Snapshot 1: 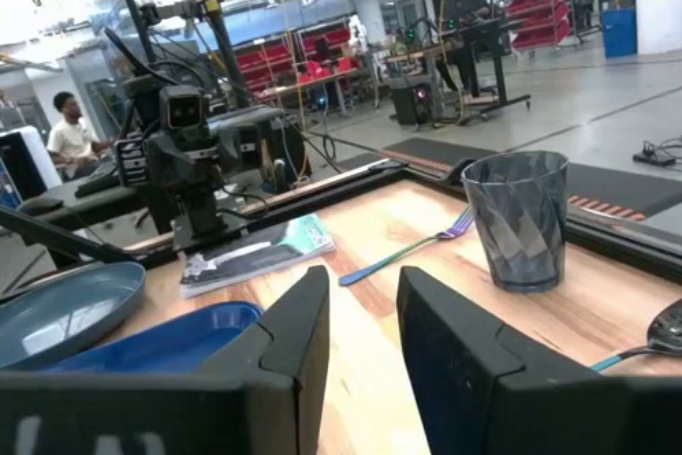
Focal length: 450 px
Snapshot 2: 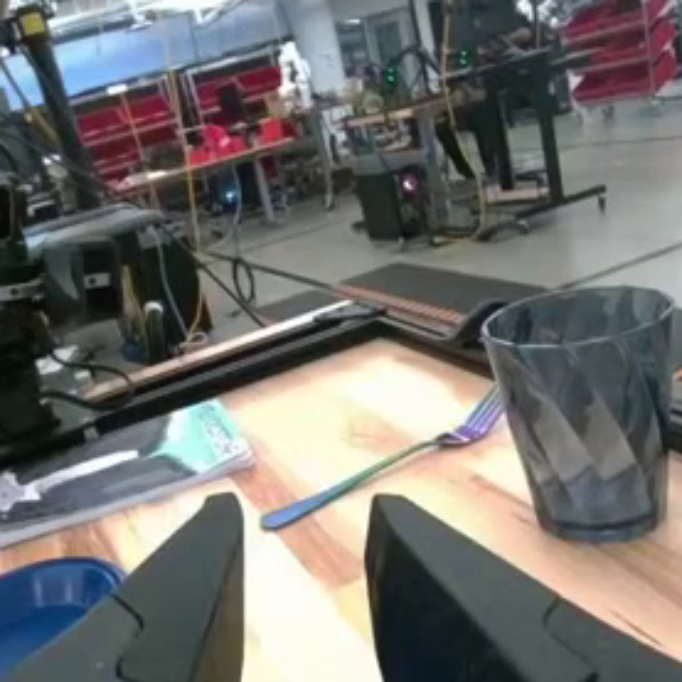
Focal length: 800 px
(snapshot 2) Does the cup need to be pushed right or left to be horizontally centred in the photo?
left
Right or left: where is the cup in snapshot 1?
right
